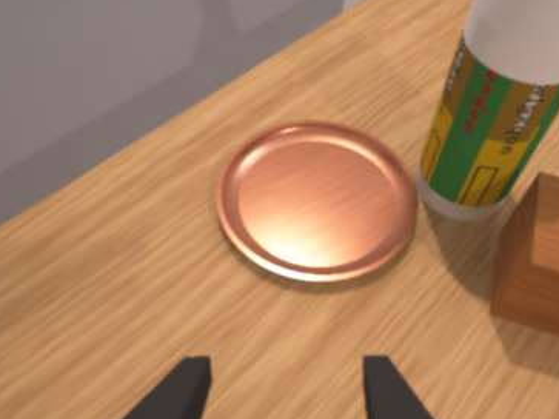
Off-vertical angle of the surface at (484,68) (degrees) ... 1
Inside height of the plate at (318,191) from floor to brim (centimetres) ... 0.7
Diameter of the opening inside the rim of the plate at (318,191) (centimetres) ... 12.7
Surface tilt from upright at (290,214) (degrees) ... 90
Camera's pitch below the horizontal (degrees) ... 54
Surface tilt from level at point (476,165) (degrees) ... 90
